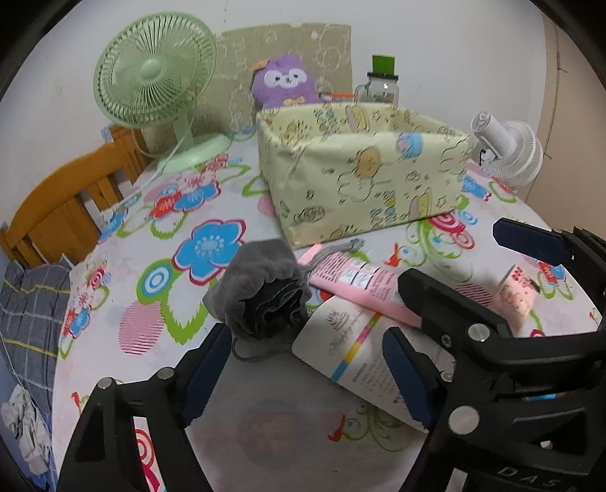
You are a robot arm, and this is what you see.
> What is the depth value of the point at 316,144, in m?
0.133 metres
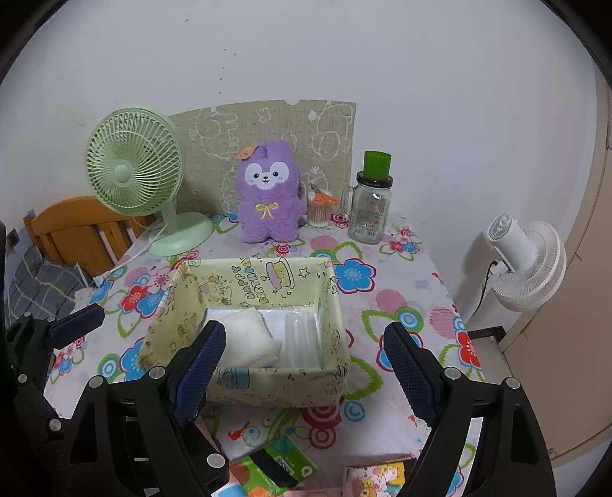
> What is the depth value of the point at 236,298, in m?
0.317 metres
